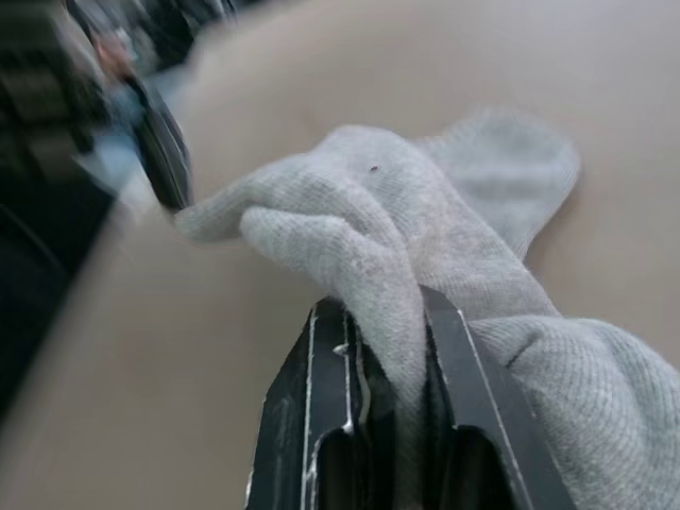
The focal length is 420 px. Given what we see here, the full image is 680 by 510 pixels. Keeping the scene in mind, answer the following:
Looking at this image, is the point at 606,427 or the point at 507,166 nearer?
the point at 606,427

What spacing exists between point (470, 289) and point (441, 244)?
14 mm

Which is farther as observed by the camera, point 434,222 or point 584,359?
point 434,222

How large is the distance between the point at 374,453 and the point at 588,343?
0.049 m

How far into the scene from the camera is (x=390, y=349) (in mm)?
66

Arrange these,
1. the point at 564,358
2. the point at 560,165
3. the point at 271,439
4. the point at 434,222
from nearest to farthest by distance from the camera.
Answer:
1. the point at 271,439
2. the point at 564,358
3. the point at 434,222
4. the point at 560,165

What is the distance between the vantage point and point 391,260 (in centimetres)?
7.2

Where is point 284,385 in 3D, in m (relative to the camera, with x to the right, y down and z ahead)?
(-0.008, 0.020, 0.062)

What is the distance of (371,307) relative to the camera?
0.068 m

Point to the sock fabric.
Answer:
(445, 211)

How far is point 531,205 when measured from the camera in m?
0.136

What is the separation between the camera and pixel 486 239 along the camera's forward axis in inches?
4.93

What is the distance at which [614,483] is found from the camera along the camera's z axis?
0.063 m

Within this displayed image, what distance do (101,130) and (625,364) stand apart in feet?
0.639

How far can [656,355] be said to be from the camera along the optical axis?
3.03 inches

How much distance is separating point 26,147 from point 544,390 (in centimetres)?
19.7

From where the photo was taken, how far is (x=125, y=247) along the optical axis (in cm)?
25.1

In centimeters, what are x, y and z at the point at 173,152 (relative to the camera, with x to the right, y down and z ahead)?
(-6.7, -4.0, 16.8)
